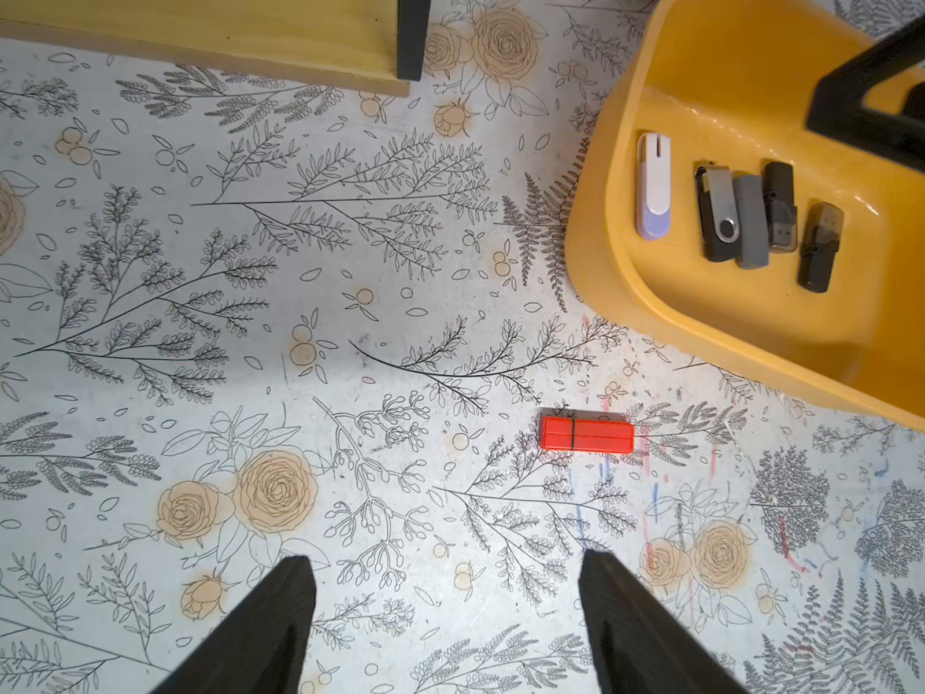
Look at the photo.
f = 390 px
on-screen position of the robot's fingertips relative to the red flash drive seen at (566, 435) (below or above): below
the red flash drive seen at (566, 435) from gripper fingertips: 6 in
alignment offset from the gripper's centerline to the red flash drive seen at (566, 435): 3 in to the right and 2 in down
